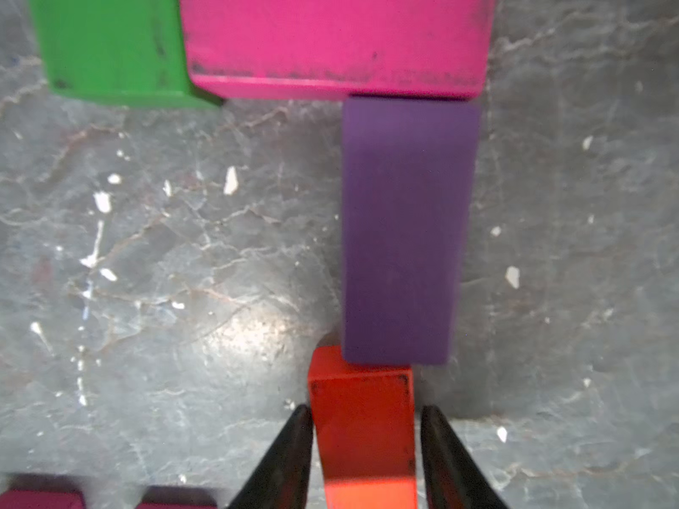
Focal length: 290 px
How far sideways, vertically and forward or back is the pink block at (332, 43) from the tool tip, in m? Left by 0.008 m, up by 0.097 m, forward by 0.004 m
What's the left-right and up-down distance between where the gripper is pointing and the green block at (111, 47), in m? Left by 0.051 m, up by 0.097 m
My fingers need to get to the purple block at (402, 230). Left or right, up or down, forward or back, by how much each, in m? Right by 0.006 m, up by 0.063 m, back by 0.001 m
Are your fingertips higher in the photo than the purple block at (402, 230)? No
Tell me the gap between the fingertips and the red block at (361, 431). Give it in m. 0.013 m
